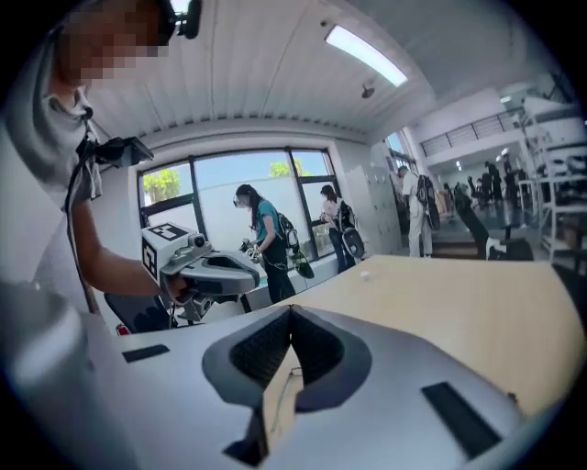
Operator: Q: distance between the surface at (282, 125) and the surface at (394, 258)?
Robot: Close to 2.34 meters.
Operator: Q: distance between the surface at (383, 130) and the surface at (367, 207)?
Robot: Close to 1.94 meters.
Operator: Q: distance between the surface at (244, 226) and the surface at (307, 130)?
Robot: Close to 1.94 meters.
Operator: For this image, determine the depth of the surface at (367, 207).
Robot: Maybe 2.19 meters.
